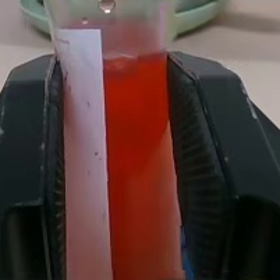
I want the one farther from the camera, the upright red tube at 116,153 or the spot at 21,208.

the upright red tube at 116,153

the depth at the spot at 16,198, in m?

0.066 metres

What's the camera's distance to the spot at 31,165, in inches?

2.7 inches

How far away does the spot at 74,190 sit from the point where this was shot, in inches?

3.9 inches

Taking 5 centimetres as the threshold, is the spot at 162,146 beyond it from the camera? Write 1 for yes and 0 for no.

1

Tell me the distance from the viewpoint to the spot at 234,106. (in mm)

82 millimetres

